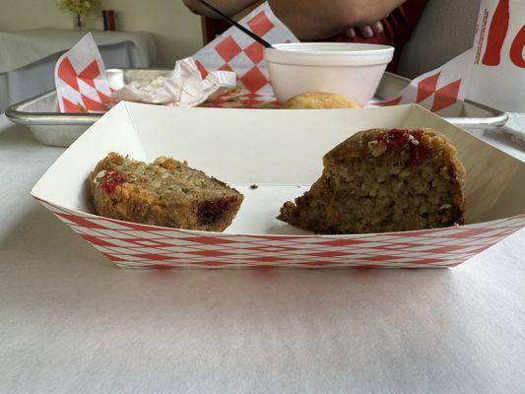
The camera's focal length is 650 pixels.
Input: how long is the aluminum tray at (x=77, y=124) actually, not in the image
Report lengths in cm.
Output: 29.3
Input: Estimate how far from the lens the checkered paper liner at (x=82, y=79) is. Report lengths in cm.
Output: 44.8
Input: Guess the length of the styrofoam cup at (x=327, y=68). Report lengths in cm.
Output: 7.9
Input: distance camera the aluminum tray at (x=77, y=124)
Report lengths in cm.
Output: 36.8
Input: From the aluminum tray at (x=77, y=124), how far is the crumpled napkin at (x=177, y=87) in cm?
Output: 9.5
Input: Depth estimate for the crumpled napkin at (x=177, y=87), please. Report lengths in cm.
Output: 44.2
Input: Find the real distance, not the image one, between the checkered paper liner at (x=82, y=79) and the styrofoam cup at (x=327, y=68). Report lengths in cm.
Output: 16.9
